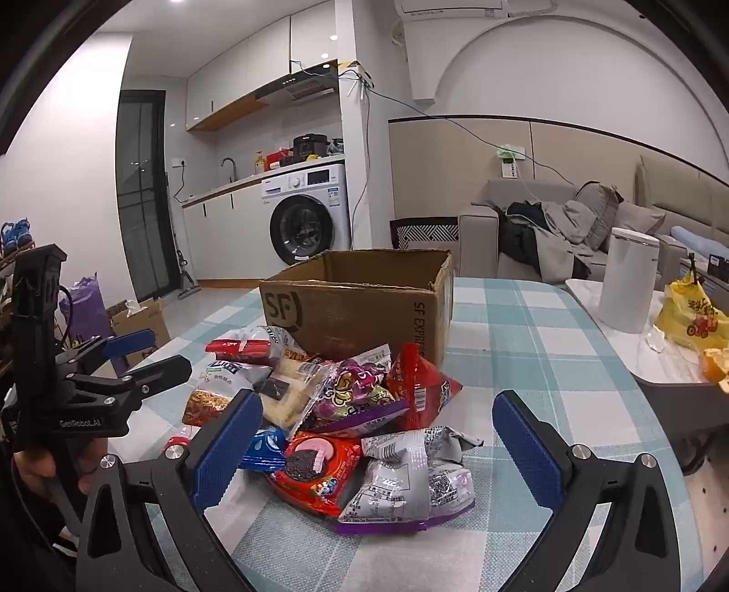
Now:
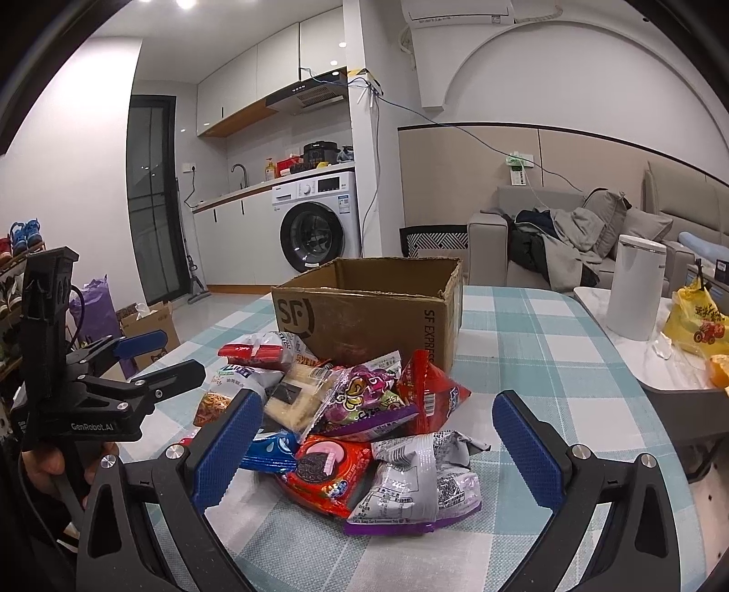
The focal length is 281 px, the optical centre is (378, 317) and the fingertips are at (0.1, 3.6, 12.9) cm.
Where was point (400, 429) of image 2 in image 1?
[390, 424]
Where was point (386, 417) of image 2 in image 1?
[375, 412]
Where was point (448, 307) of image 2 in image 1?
[438, 299]
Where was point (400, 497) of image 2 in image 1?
[391, 496]
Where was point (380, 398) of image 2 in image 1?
[369, 393]
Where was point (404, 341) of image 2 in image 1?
[394, 334]
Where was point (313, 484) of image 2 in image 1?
[302, 483]
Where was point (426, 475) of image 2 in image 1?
[417, 472]
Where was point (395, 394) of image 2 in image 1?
[385, 388]
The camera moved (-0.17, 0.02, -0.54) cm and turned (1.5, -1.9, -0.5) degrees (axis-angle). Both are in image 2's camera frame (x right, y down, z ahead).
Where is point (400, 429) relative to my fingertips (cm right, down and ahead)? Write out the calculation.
In image 1: (390, 424)
Lens distortion: small
Without the rotation = (390, 424) rotated by (-1.5, 1.9, 0.5) degrees = (399, 433)
Disparity in y = 433 - 429 = 4 px, too small to triangulate
Depth ~ 20.1 cm
Right of the camera ~ 1.7 cm
Down from the camera ~ 8.5 cm
From the fingertips = (right, down, depth) - fingertips = (1.7, 8.5, 20.1) - (0.1, 3.6, 12.9) = (1.6, 4.9, 7.2) cm
Between the fingers? no
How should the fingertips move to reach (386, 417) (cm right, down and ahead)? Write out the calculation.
In image 1: (375, 412)
Lens distortion: small
Without the rotation = (375, 412) rotated by (-1.5, 1.9, 0.5) degrees = (383, 420)
Disparity in x = 383 - 386 = -3 px, too small to triangulate
Depth ~ 19.3 cm
Right of the camera ~ 0.6 cm
Down from the camera ~ 7.2 cm
From the fingertips = (right, down, depth) - fingertips = (0.6, 7.2, 19.3) - (0.1, 3.6, 12.9) = (0.5, 3.6, 6.4) cm
Between the fingers? no
